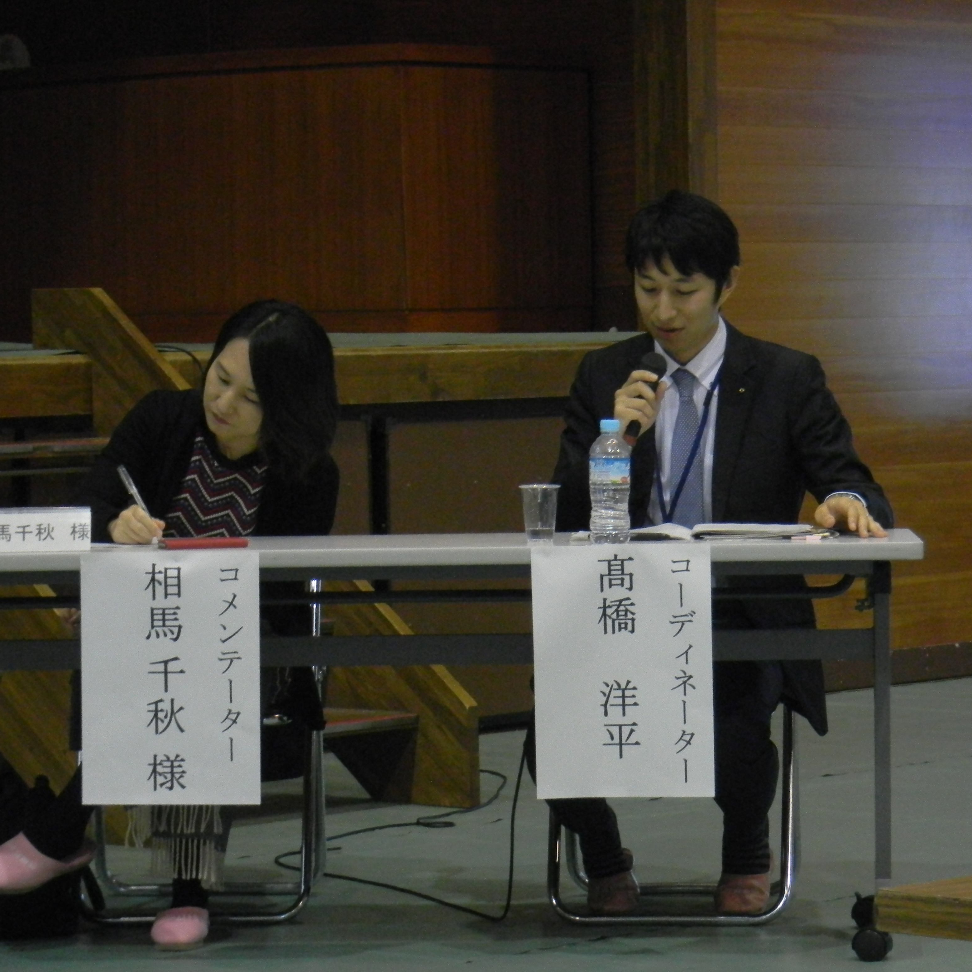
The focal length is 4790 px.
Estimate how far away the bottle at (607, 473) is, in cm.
810.0
